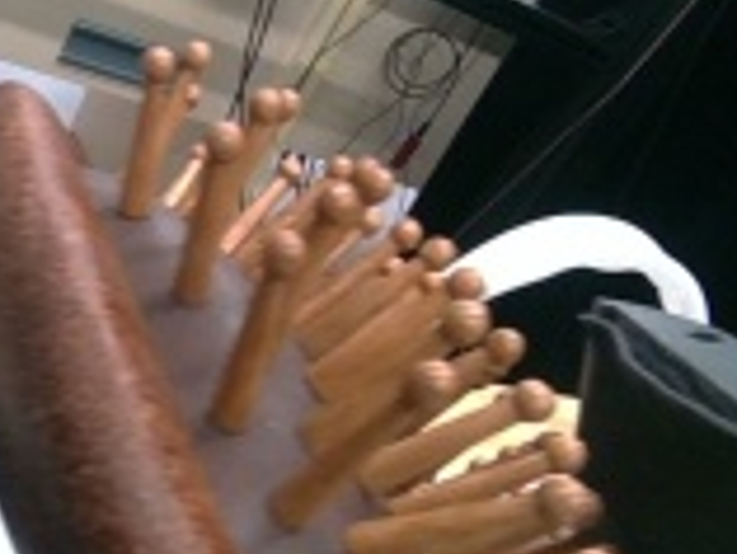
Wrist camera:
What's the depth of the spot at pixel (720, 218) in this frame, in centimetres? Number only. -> 149.4
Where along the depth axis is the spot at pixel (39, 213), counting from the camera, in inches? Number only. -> 2.6
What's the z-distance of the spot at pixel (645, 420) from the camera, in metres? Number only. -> 0.094
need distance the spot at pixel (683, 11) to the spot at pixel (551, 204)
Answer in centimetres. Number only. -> 27.5
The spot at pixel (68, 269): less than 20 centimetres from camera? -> yes
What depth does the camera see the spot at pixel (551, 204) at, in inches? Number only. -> 56.2
